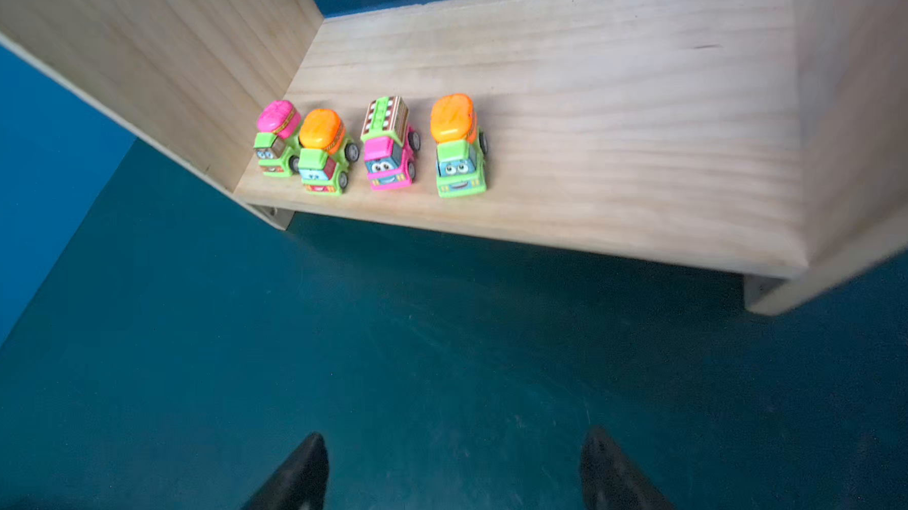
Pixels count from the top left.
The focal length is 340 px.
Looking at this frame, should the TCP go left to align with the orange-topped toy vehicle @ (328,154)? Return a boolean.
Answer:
True
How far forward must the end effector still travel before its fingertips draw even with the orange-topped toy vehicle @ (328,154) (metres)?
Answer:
0.179
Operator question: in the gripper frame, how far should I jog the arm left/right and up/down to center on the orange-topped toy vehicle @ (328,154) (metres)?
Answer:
0.078 left / 0.039 up
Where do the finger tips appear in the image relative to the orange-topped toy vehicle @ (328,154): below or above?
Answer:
Below
